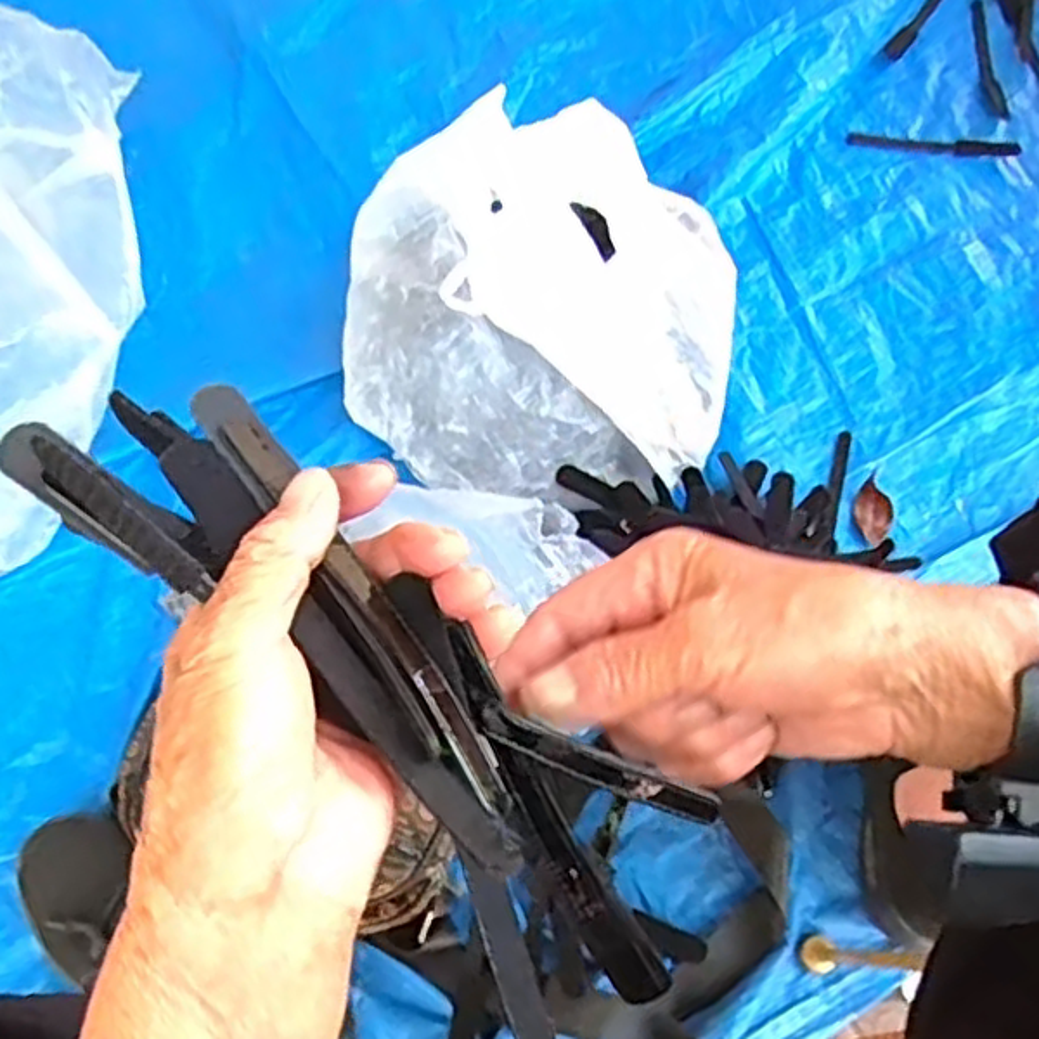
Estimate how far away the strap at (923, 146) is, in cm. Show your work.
Opposite edges: (845, 141), (1021, 152)
Real size ≈ 16.0 cm
Apparent size = √((1021 - 845)² + (152 - 141)²) = 176 px
Focal length ≈ 990 px
Depth = focal length × real size / apparent size = 990 × 16.0 / 176 = 90.0 cm
